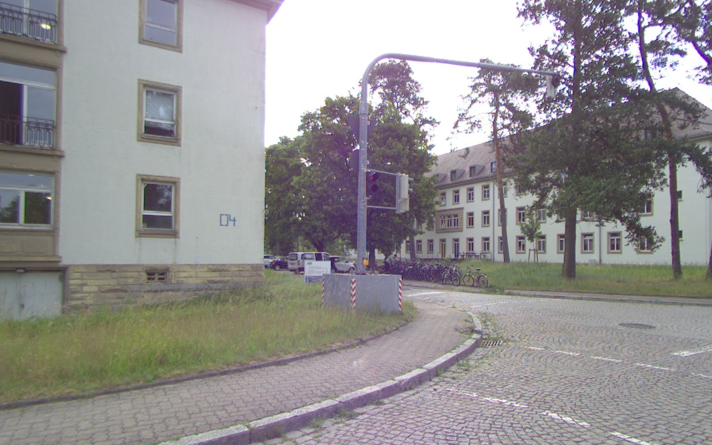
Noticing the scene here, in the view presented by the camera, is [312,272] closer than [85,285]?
No

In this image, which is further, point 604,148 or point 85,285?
point 604,148

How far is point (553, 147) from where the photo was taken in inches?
828

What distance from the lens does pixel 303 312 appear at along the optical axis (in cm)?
807

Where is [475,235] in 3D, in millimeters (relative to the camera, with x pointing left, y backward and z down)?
(-16778, -62940, 1828)

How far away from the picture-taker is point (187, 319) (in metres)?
7.43

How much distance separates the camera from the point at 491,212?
60.6 metres

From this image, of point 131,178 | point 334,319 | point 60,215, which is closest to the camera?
point 334,319

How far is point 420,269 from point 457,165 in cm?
4629

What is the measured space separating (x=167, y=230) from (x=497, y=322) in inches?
500

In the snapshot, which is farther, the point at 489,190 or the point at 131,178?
the point at 489,190

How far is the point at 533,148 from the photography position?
22.3m

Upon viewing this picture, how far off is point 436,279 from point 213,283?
12636 mm

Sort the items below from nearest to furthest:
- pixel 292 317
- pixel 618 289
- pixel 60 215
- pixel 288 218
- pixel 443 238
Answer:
pixel 292 317 → pixel 60 215 → pixel 618 289 → pixel 288 218 → pixel 443 238

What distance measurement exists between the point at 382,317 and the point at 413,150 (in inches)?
1024

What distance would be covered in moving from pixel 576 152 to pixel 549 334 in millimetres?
14353

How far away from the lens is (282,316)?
8614mm

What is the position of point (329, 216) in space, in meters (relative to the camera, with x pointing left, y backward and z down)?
(1.87, -31.32, -0.42)

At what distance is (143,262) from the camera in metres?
16.8

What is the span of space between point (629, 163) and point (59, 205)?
23.5 meters

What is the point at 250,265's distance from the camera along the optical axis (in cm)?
1883

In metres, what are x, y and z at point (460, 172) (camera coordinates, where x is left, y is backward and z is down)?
(-15.71, -68.15, -7.17)

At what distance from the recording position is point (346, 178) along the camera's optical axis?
34.4m
